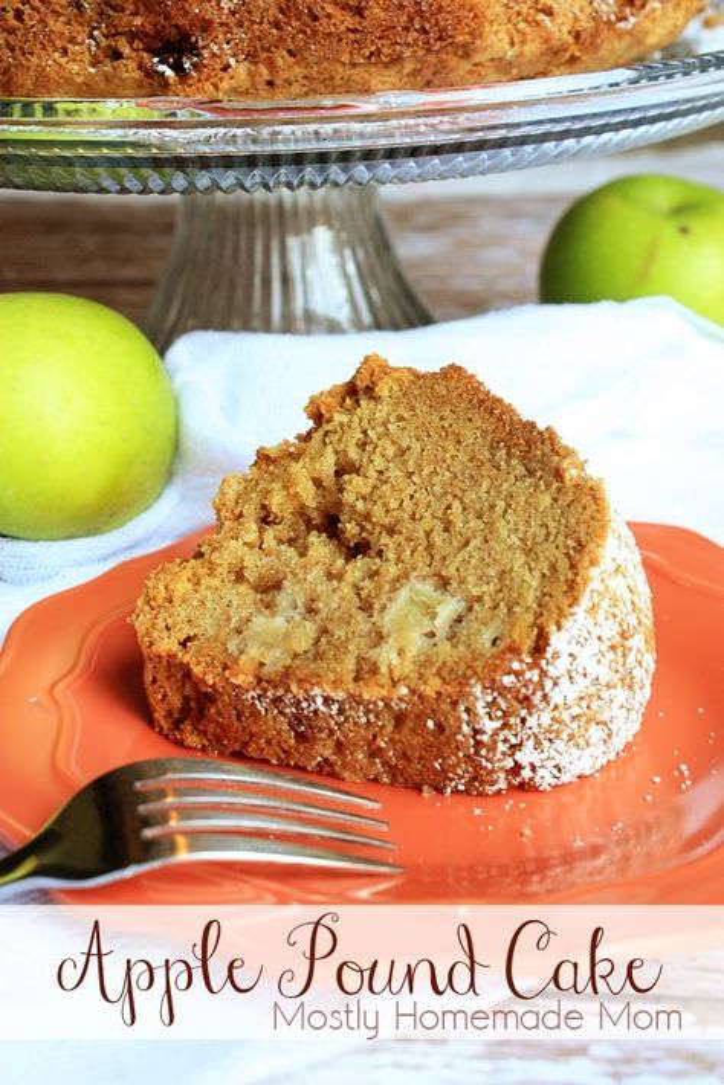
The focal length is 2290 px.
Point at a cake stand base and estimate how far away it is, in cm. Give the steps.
Pixel: (283, 266)
Endpoints: (167, 269), (399, 266)
Span in the image = sqrt((399 - 167)^2 + (269 - 266)^2) = 232 px
True span: about 7.5 cm
Distance = focal length * true span / span in the image = 2290 * 7.5 / 232 = 74.0 cm
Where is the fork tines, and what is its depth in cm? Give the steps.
Pixel: (254, 817)
Endpoints: (138, 795), (391, 844)
Span in the image = sqrt((391 - 138)^2 + (844 - 795)^2) = 258 px
True span: about 5.2 cm
Distance = focal length * true span / span in the image = 2290 * 5.2 / 258 = 46.2 cm
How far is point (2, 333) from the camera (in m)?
0.608
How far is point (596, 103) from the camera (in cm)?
55.7
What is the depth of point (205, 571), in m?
0.536
